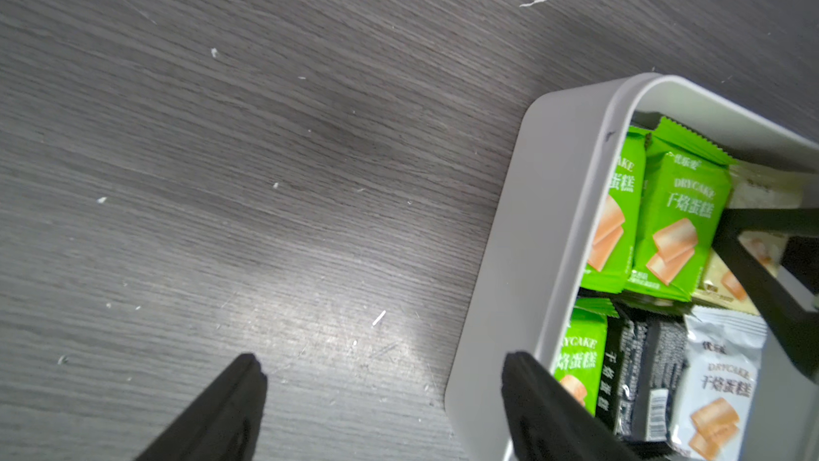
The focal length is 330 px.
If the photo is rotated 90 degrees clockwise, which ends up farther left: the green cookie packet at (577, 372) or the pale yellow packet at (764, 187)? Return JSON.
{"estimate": "the green cookie packet"}
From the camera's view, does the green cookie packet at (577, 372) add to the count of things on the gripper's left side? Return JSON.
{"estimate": "no"}
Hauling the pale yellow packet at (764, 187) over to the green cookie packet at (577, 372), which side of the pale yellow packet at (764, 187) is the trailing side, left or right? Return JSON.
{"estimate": "right"}
